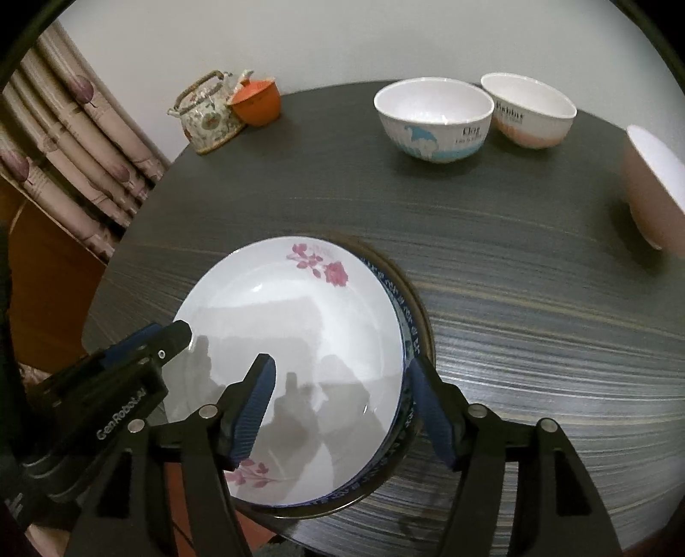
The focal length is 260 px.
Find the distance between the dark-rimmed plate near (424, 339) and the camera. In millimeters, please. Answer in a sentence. The camera sees the dark-rimmed plate near (424, 339) at a depth of 140 millimeters.
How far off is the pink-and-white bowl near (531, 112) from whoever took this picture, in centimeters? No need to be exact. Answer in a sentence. From where the picture was taken, the pink-and-white bowl near (531, 112) is about 15 centimeters away.
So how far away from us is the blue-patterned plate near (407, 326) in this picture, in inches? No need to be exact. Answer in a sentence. The blue-patterned plate near (407, 326) is at a depth of 6 inches.
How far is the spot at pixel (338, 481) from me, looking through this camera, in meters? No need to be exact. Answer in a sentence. The camera is separated from the spot at pixel (338, 481) by 0.11 meters.
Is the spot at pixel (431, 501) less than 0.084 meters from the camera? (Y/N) N.
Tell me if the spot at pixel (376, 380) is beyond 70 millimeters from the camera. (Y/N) Y.
